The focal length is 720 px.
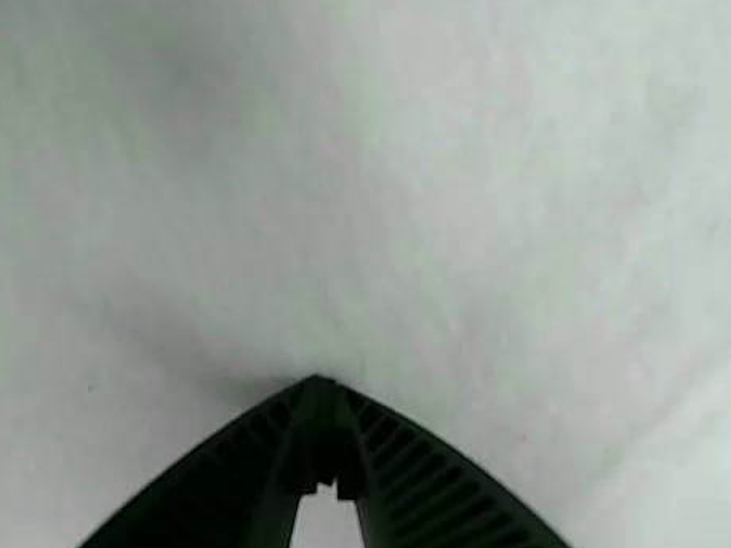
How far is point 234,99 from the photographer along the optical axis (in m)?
0.10

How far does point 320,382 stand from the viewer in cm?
11.6

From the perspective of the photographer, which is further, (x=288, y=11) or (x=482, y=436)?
(x=482, y=436)

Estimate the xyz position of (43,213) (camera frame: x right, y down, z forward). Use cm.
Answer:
(-4.8, -0.9, 10.9)

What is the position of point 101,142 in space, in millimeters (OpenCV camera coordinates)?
(-38, -19, 105)

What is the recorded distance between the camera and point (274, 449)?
0.343 feet

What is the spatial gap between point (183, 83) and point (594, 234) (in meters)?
0.06

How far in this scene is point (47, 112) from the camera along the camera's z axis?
104 mm

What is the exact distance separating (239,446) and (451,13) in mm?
67

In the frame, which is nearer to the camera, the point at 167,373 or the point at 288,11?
the point at 288,11

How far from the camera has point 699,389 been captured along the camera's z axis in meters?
0.12

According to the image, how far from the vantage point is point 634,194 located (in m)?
0.10

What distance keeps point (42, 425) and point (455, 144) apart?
8.2 centimetres

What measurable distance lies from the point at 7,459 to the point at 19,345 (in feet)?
0.07

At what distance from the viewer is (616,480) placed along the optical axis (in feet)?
0.40

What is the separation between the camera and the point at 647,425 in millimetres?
118

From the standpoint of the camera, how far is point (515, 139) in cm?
10.2

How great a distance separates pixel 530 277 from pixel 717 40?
40 millimetres

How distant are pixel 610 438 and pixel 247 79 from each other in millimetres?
81

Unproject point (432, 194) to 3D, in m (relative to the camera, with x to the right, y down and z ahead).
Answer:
(0.010, -0.012, 0.105)
